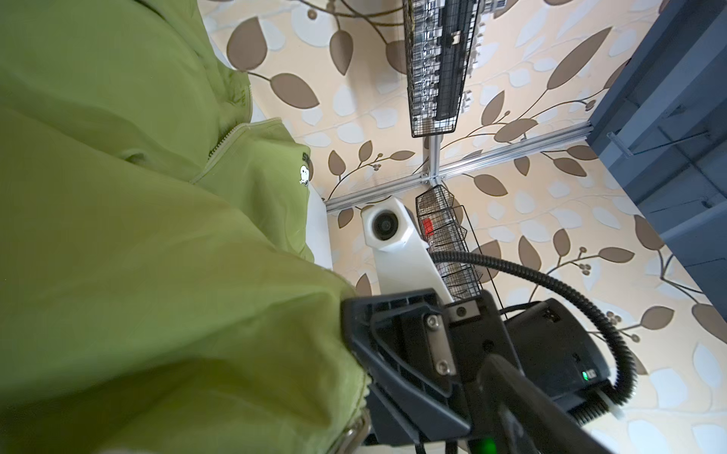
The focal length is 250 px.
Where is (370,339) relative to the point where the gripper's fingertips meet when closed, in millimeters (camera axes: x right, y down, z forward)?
(4, -5, 17)

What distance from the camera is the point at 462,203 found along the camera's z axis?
0.87 metres

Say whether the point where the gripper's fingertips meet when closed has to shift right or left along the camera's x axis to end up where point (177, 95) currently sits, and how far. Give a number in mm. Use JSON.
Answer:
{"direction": "left", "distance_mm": 175}

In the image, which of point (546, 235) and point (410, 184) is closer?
point (546, 235)

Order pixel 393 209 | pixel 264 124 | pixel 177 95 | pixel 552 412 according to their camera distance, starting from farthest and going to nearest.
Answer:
1. pixel 264 124
2. pixel 177 95
3. pixel 393 209
4. pixel 552 412

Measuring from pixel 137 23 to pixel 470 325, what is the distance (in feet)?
1.06

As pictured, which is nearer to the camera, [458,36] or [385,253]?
[385,253]

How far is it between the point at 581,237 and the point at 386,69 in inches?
28.06

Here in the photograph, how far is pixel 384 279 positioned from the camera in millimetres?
218

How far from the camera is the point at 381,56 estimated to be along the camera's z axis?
1.812 feet

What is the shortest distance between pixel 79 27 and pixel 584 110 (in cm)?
112.9

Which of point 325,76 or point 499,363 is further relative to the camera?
point 325,76

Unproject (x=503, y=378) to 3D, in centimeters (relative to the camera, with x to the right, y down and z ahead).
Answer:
(4.5, 4.5, 8.1)

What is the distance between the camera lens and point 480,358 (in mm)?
154

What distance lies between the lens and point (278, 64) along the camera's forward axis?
0.53 meters

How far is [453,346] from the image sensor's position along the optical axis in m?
0.16

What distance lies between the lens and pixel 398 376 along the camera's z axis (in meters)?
0.12

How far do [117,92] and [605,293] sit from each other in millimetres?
1002

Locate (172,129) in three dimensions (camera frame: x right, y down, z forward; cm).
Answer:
(-18.2, -8.8, 24.2)

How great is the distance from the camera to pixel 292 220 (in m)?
0.39

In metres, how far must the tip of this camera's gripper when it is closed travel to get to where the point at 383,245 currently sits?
0.12

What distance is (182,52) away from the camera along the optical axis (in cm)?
23.9

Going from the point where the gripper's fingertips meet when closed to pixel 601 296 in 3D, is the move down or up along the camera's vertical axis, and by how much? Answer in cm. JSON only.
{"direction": "down", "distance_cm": 12.1}

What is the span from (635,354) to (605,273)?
0.614 feet

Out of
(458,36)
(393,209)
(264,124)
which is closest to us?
(393,209)

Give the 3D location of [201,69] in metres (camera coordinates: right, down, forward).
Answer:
(-0.169, -0.154, 0.264)

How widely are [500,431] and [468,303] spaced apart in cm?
9.9
